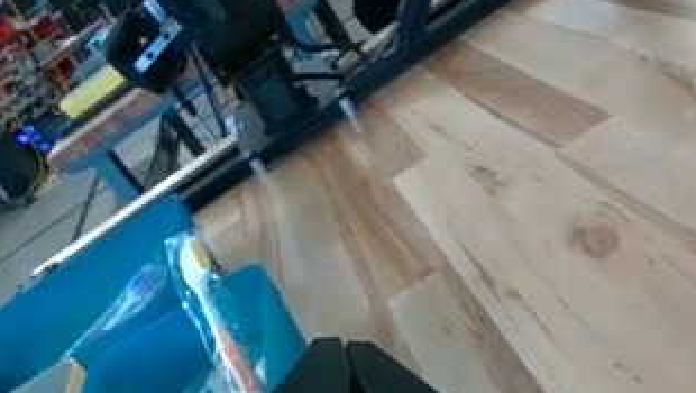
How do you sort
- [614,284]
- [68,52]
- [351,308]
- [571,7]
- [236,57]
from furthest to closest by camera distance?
[68,52]
[236,57]
[571,7]
[351,308]
[614,284]

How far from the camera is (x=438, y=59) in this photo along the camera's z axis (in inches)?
28.49

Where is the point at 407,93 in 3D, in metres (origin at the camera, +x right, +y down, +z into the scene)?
(0.054, -0.095, 0.697)

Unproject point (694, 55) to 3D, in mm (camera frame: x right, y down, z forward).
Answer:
(211, -85, 469)

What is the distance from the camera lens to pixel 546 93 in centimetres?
53.8

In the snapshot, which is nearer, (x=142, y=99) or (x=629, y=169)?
(x=629, y=169)

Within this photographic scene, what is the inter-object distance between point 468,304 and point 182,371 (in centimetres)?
17.1

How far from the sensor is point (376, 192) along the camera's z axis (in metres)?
0.561

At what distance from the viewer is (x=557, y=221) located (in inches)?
15.95

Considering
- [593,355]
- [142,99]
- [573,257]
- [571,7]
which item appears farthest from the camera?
[142,99]

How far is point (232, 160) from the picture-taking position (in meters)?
0.779

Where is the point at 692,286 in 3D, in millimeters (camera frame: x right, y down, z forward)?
(145, 39, 316)

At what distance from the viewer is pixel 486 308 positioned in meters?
0.377

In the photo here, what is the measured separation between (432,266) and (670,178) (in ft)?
0.441

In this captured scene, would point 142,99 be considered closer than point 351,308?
No

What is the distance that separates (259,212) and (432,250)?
25.2 cm

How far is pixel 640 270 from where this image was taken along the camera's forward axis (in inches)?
13.40

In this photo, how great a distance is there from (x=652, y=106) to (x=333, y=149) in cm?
30.7

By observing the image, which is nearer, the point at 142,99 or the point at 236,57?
the point at 236,57

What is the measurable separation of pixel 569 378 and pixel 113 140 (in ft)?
5.290

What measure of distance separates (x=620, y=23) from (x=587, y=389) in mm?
350

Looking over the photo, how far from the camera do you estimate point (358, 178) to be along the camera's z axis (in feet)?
1.968

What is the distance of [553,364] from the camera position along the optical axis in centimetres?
32.1
